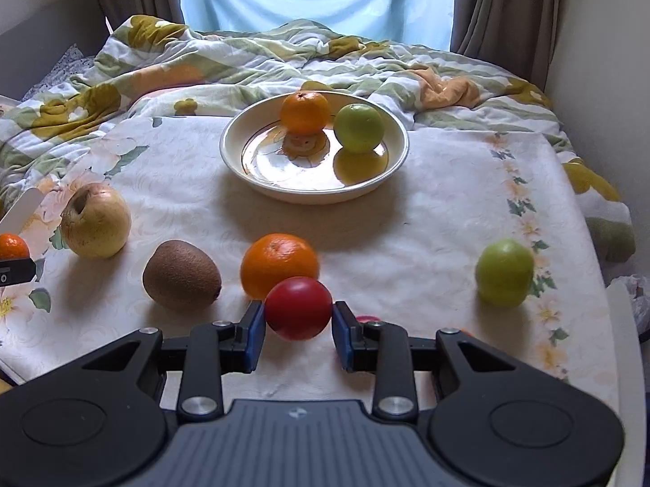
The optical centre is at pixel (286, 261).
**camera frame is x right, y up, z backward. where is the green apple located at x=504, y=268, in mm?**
(150, -28, -205)

